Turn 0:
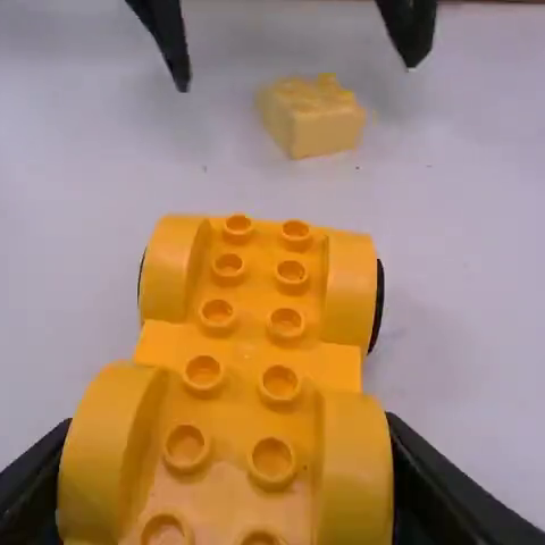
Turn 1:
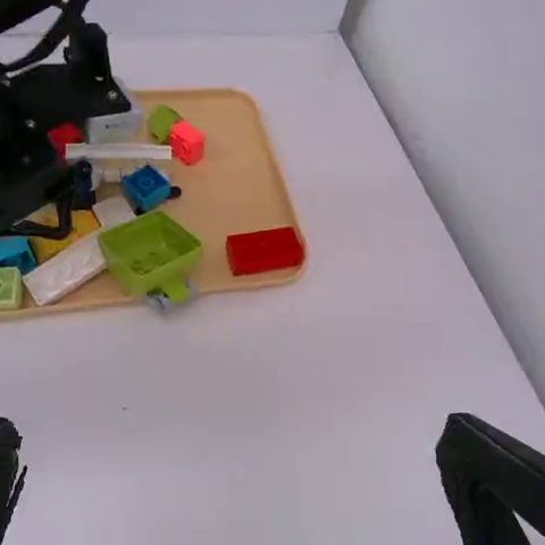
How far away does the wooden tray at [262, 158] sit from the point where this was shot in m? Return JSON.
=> {"answer_m": 0.488}
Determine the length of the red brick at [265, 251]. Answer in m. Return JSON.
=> {"answer_m": 0.070}
